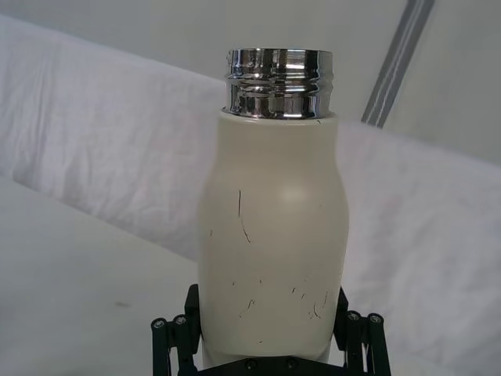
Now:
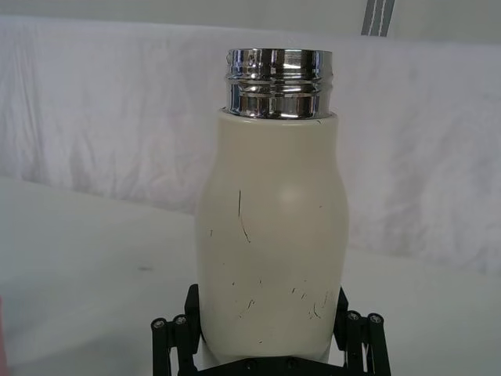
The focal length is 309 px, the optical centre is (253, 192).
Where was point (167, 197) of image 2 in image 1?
[154, 227]
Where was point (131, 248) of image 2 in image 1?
[111, 278]
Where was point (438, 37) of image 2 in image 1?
[431, 134]
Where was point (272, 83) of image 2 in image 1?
moved
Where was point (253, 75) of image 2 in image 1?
moved
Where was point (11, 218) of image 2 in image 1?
out of view
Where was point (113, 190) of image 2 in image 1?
[102, 209]
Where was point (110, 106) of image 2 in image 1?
[120, 131]
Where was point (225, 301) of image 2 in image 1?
moved
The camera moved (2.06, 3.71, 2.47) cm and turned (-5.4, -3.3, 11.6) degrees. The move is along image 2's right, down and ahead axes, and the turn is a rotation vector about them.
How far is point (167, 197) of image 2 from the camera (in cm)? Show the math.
In image 1: (154, 227)
Lens distortion: small
Without the rotation = (154, 227) rotated by (5.4, 3.3, -11.6) degrees = (180, 215)
Parallax in y = 215 - 197 = 18 px
Pixels from centre = 215 - 192 = 23 px
Depth = (focal length · move down - pixels from centre · move ahead) / parallax = (309 · 3.71 - 23 · 2.47) / 18 = (1146.39 - 56.81) / 18 = 1089.58 / 18 = 60.5 cm
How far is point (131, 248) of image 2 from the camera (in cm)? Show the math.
In image 1: (111, 278)
Lens distortion: small
Without the rotation = (111, 278) rotated by (5.4, 3.3, -11.6) degrees = (151, 270)
Parallax in y = 270 - 248 = 22 px
Pixels from centre = 270 - 192 = 78 px
Depth = (focal length · move down - pixels from centre · move ahead) / parallax = (309 · 3.71 - 78 · 2.47) / 22 = (1146.39 - 192.66) / 22 = 953.73 / 22 = 43.4 cm
